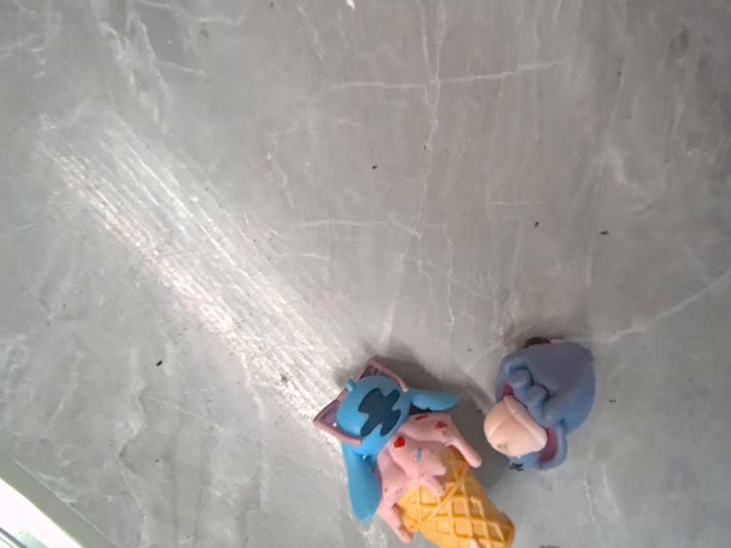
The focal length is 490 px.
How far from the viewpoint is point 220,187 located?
182 millimetres

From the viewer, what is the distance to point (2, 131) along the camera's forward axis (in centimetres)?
18.6

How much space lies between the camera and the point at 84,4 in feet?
0.577

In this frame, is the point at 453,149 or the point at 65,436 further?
the point at 65,436

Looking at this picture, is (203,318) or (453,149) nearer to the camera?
(453,149)

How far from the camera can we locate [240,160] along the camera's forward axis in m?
0.179

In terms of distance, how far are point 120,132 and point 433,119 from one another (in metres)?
0.106

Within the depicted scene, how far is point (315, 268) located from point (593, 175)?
0.345ft

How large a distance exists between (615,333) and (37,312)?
0.214 meters

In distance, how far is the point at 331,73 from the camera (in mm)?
171

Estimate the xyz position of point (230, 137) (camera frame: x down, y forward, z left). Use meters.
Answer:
(-0.043, 0.178, 0.044)

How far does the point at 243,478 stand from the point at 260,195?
0.104 meters

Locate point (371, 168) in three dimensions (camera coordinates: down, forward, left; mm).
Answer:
(-34, 175, -3)

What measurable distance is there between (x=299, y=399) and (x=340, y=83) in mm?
108

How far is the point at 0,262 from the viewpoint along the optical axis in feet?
0.638

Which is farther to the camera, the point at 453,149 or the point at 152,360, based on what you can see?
the point at 152,360

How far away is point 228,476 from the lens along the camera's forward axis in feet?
0.660

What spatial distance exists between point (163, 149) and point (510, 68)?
121 mm

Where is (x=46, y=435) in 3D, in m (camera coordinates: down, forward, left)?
(0.058, 0.205, 0.120)

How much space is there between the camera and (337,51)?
17.0cm

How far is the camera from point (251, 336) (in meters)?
0.190
